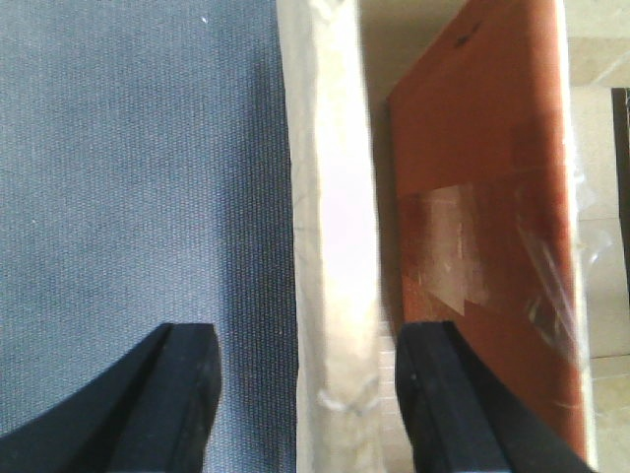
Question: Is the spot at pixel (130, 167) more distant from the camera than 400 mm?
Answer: no

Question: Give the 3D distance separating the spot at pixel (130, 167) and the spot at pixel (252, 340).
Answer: 10.9 cm

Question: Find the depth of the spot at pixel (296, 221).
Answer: 10.9 cm

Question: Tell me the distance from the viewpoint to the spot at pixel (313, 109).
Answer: 9.1 cm

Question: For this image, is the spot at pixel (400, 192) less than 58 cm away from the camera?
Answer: yes

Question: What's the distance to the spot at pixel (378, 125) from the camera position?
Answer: 25.2 cm

